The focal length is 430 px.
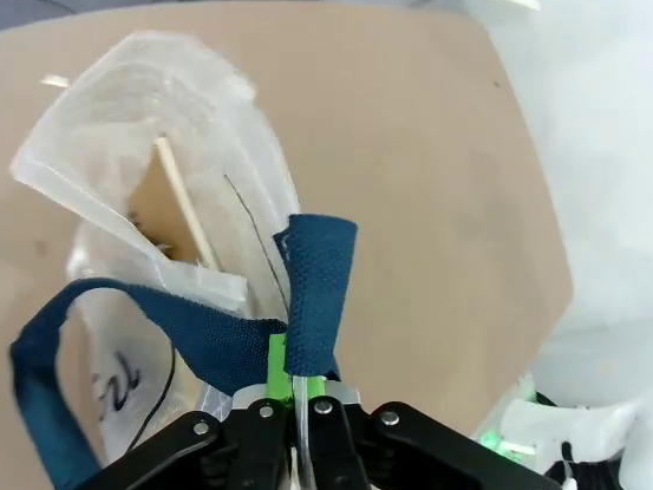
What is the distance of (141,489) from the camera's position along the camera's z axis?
3.09 inches

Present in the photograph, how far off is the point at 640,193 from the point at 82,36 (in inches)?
51.19

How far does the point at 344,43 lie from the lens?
0.485 metres

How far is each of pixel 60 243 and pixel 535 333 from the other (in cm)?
65.7

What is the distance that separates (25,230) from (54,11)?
1.320 meters

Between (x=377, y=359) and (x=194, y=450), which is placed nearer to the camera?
(x=194, y=450)

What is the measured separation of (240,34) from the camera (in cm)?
40.2

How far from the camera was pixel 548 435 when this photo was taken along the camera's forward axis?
2.082ft

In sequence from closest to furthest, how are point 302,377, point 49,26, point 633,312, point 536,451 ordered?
point 302,377 → point 49,26 → point 536,451 → point 633,312

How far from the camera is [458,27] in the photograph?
662 millimetres

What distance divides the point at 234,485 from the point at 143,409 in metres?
0.237

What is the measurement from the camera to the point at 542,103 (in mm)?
1154

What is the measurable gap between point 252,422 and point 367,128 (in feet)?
1.390

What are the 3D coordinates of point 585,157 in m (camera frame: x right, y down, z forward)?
(0.770, -0.268, 1.097)

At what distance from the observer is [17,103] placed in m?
0.268

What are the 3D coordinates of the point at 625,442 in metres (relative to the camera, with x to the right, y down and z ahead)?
(0.504, 0.325, 0.537)

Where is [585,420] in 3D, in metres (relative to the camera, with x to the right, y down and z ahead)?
(0.448, 0.298, 0.598)

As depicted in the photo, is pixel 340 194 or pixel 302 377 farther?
pixel 340 194

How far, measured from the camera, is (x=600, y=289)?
1.134 meters

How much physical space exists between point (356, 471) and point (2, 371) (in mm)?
291

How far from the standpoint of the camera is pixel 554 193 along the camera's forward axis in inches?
47.35

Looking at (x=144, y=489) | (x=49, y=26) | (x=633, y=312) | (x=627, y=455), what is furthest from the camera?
(x=633, y=312)

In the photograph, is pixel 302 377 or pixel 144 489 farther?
pixel 302 377
